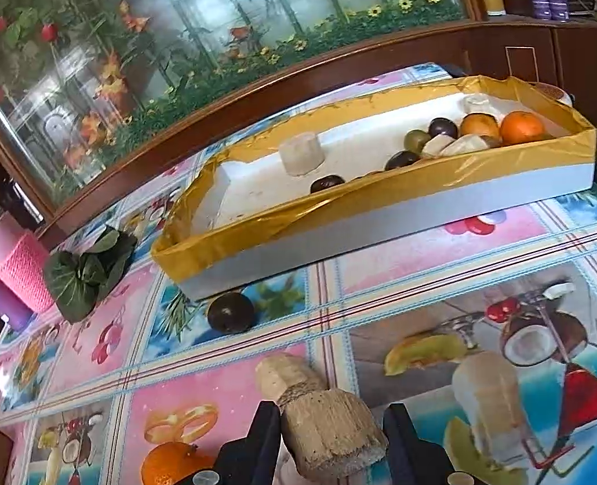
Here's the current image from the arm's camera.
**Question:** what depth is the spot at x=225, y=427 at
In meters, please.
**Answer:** About 0.154 meters from the camera.

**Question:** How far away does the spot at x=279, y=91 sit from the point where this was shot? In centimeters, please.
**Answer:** Looks like 108.6 centimeters.

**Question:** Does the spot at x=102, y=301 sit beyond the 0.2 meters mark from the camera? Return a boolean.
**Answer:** True

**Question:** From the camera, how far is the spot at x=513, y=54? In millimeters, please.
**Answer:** Close to 933 millimeters.

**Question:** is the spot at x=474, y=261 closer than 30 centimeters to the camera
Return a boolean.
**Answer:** True

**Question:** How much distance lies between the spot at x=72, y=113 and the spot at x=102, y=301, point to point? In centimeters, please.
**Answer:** They're about 119.1 centimeters apart.

